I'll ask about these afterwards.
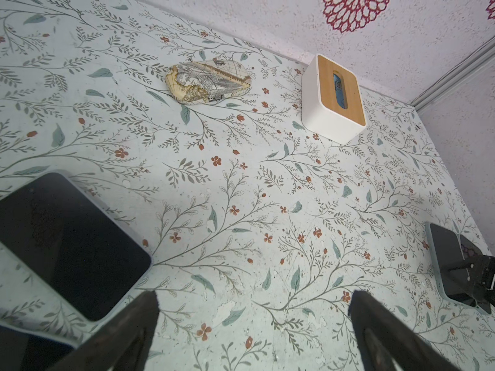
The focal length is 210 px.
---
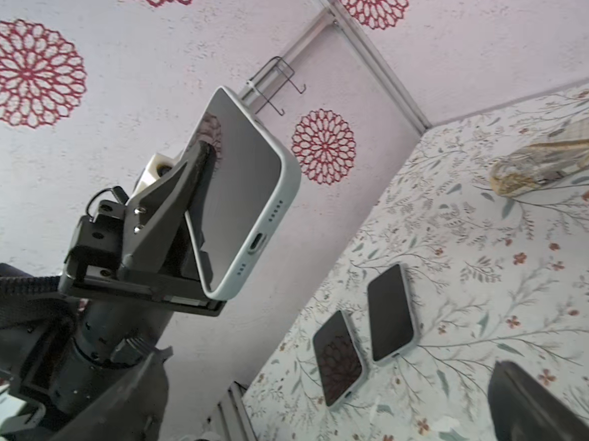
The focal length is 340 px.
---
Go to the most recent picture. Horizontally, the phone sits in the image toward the right.
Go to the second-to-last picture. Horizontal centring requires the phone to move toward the right.
